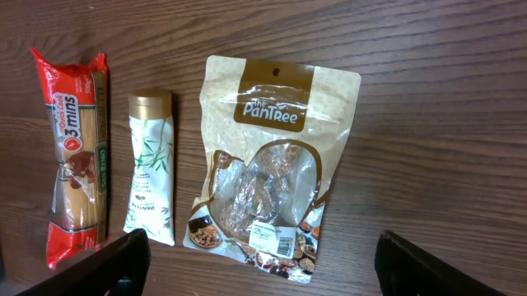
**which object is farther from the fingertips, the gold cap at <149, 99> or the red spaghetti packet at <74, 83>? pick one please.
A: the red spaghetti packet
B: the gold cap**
A: the red spaghetti packet

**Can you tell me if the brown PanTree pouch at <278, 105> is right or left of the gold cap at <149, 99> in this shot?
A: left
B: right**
B: right

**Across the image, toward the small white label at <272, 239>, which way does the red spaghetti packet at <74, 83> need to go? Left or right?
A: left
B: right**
B: right

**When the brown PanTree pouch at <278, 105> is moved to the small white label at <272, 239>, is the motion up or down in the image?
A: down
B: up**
A: down

